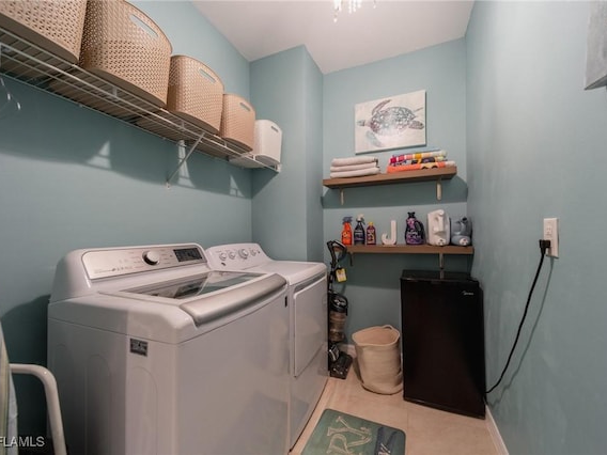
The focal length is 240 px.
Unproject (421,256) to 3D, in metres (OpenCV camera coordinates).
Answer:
(1.04, 0.26, 2.09)

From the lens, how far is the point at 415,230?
6.50 feet

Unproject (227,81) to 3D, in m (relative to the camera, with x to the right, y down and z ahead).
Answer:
(-0.63, -1.22, 2.07)

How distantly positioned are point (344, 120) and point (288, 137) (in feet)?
2.12

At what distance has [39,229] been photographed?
3.42ft

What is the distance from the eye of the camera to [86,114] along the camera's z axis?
47.4 inches

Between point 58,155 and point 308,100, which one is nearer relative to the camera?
point 58,155

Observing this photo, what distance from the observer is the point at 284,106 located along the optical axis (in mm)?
2197

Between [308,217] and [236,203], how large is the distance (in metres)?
0.65

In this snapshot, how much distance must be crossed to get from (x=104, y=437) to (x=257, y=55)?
2702 mm

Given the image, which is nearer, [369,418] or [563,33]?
[563,33]

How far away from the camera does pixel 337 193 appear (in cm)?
239

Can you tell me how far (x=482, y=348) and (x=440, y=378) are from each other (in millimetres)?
340

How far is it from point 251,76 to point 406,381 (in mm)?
2917

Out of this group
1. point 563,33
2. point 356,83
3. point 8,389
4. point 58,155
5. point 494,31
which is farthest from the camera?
point 356,83

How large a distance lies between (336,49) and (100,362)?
8.57 ft

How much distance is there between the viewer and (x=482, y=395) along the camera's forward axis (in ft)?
4.98

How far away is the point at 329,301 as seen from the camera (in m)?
2.15

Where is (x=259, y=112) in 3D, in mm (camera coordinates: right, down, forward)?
(-410, -1090, 2320)

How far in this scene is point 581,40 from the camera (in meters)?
0.67

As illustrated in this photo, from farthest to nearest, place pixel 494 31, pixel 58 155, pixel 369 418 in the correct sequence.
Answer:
pixel 369 418, pixel 494 31, pixel 58 155

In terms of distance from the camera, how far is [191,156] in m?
1.76

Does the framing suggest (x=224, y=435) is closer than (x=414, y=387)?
Yes
